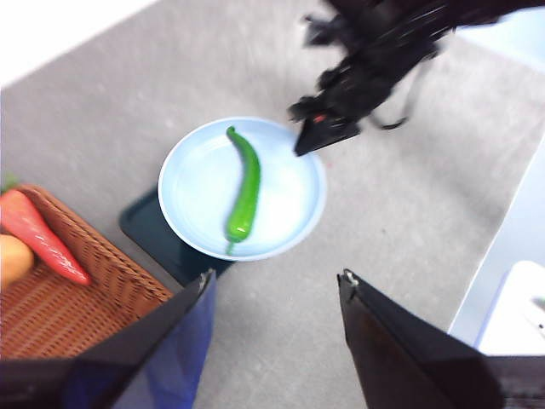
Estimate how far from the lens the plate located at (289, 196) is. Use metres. 0.461 m.
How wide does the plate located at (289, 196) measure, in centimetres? 18.3 cm.
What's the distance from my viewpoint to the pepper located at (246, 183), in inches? 17.6 in.
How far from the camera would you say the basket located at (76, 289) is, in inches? 18.1 in.
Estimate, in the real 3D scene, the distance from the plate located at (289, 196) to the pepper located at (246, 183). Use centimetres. 5.4 cm.
